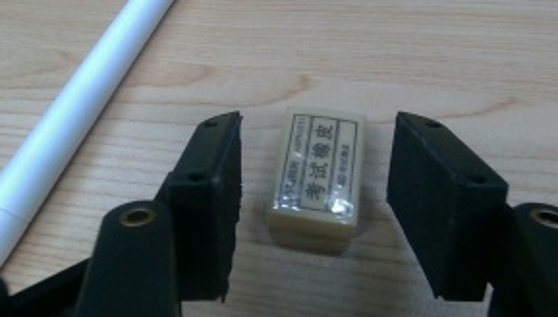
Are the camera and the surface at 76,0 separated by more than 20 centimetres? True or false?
False.
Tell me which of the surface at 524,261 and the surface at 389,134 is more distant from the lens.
The surface at 389,134.
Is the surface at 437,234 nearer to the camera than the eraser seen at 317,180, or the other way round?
The surface at 437,234.
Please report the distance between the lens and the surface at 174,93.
13.5 centimetres.
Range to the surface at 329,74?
13.8 centimetres.
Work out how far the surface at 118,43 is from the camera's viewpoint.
13.3 centimetres.
